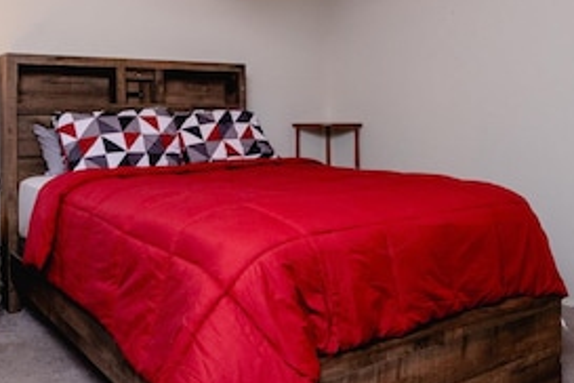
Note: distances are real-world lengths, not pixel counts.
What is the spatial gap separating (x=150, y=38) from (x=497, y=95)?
2.21 m

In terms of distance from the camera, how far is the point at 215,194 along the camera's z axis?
2301 mm

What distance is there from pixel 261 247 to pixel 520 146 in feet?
8.32

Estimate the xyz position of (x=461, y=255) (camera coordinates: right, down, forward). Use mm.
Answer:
(560, 195, 2131)

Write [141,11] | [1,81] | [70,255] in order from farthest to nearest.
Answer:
[141,11] → [1,81] → [70,255]

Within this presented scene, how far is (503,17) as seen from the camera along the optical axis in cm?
370

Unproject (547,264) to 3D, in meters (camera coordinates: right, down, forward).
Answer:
(0.94, 0.25, 2.43)

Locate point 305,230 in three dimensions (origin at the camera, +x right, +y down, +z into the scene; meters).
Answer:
(0.05, 0.10, 1.81)

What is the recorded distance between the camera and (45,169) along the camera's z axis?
336 centimetres

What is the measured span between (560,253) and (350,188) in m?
1.76

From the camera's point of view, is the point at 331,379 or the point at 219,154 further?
the point at 219,154

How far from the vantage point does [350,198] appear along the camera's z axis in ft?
7.32

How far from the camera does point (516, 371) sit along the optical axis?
7.74 feet

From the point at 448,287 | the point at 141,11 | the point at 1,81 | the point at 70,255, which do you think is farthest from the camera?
the point at 141,11

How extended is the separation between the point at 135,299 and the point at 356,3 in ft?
10.9

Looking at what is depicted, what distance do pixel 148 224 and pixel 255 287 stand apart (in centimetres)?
55

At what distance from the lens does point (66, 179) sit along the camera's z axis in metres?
2.77

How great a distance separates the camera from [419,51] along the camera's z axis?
4.18 meters

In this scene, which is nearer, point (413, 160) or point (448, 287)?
point (448, 287)

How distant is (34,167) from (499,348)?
2473mm

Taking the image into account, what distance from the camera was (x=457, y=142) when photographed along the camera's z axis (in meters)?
4.06

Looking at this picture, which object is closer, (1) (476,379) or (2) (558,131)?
(1) (476,379)

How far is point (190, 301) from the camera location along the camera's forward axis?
5.55 ft
